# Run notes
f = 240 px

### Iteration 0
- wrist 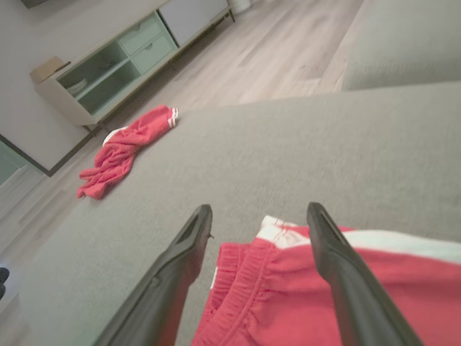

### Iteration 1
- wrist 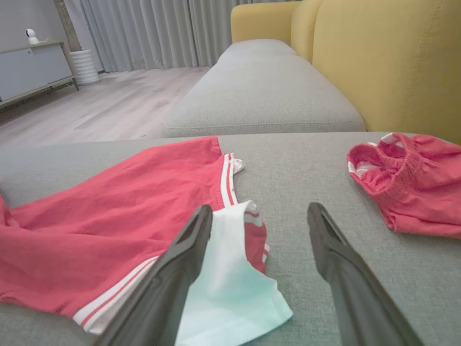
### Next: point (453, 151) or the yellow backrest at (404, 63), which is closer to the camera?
point (453, 151)

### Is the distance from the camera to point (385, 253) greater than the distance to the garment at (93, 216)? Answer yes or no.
no

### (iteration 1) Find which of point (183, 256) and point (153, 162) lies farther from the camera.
point (153, 162)

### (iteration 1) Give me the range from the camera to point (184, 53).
138.5 inches

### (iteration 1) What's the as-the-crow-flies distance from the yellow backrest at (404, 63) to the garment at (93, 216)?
23.9 inches

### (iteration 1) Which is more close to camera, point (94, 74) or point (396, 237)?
point (396, 237)

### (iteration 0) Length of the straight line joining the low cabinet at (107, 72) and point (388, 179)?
84.7 inches

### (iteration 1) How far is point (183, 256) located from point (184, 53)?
152.9 inches

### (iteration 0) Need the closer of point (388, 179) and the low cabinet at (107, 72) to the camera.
point (388, 179)

